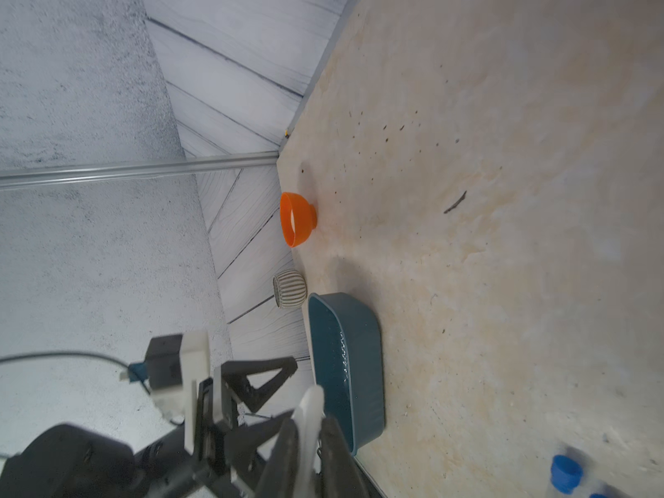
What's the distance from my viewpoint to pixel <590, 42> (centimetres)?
17.2

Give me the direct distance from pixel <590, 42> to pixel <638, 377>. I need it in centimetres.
17.8

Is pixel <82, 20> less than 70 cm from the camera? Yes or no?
yes

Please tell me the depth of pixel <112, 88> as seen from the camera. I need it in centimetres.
44.4

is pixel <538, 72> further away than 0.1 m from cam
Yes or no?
yes

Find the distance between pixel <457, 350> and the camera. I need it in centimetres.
29.2

